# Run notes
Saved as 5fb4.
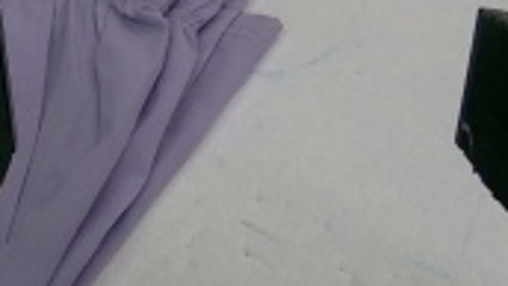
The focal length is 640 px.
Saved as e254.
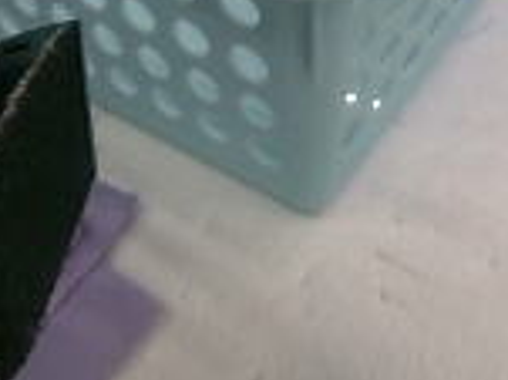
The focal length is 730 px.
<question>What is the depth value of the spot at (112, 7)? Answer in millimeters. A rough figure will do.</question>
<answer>160 millimeters from the camera.</answer>
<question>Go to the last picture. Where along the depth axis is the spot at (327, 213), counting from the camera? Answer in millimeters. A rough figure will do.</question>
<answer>Roughly 190 millimeters.</answer>
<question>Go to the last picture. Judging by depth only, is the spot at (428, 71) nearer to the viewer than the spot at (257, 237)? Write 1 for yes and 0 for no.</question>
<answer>0</answer>
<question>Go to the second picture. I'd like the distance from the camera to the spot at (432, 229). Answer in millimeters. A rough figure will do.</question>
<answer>That's 185 millimeters.</answer>
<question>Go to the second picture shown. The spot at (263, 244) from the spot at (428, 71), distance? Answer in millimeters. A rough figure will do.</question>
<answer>About 75 millimeters apart.</answer>
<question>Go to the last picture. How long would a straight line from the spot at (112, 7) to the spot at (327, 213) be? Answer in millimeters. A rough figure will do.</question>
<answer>My estimate is 75 millimeters.</answer>
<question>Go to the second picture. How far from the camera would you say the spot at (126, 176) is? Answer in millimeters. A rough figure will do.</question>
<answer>Estimated at 200 millimeters.</answer>
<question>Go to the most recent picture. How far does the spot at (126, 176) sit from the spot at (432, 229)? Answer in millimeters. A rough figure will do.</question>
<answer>Around 82 millimeters.</answer>
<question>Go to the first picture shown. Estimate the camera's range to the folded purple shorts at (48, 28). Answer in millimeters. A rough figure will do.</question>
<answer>Somewhere near 255 millimeters.</answer>
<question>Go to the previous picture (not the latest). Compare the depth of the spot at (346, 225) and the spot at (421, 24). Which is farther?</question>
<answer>The spot at (421, 24), I'd say.</answer>
